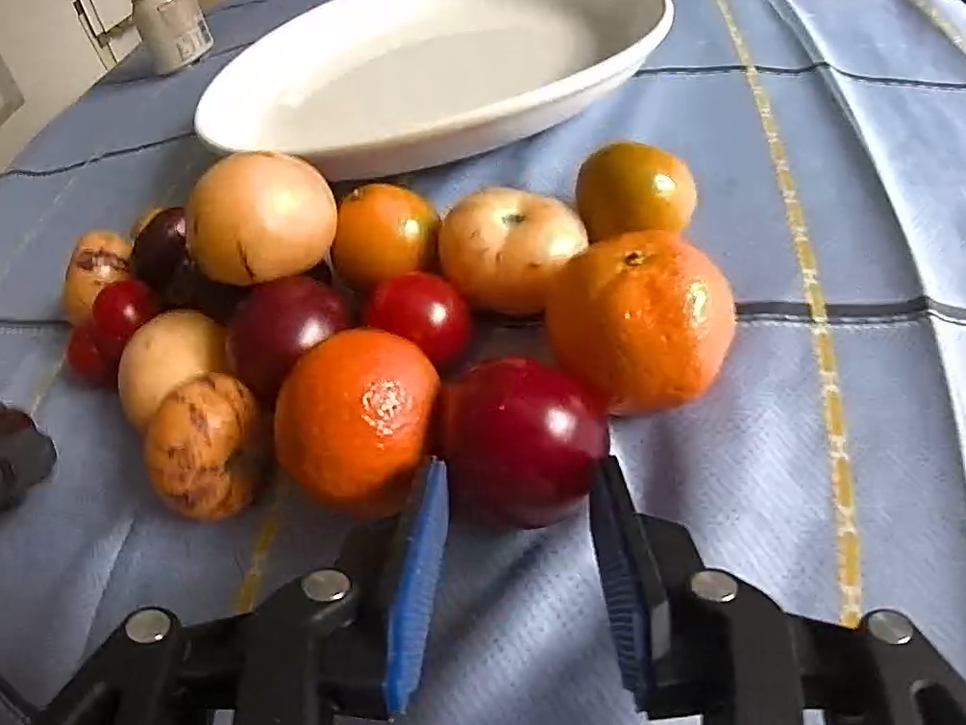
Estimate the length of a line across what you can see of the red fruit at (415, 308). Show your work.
Actual size ≈ 3.1 cm
Edge pixels: (377, 286), (470, 340)
Size in pixels = sqrt((470 - 377)^2 + (340 - 286)^2) = 108 px
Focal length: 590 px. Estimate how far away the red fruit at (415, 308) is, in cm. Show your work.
Distance from the camera = focal length * actual size / size in pixels = 590 * 3.1 / 108 = 16.9 cm
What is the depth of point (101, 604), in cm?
14.0
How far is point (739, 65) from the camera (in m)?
0.27
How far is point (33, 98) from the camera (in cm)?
100.9
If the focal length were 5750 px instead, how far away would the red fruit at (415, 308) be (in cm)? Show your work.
Distance from the camera = focal length * actual size / size in pixels = 5750 * 3.1 / 108 = 165.0 cm
